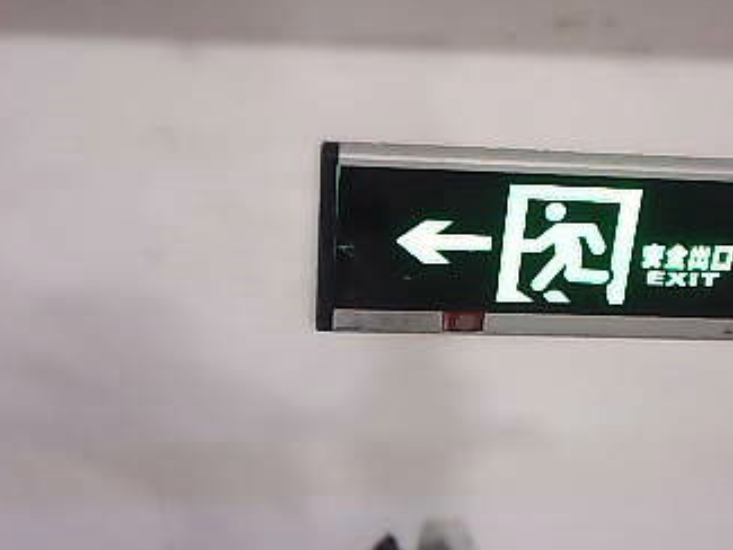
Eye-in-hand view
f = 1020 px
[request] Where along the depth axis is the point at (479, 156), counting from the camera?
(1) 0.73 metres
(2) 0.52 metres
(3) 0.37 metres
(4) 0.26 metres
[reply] (2)
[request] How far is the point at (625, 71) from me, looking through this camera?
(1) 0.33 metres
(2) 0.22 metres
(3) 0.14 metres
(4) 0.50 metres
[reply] (4)
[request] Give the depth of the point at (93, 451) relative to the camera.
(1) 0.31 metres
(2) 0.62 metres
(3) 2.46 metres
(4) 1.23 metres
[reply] (2)
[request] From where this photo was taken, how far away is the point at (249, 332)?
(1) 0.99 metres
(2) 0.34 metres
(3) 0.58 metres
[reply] (3)
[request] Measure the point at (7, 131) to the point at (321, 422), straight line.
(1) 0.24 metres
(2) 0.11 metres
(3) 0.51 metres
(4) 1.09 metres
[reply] (1)
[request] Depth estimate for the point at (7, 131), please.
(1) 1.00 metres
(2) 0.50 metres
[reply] (2)
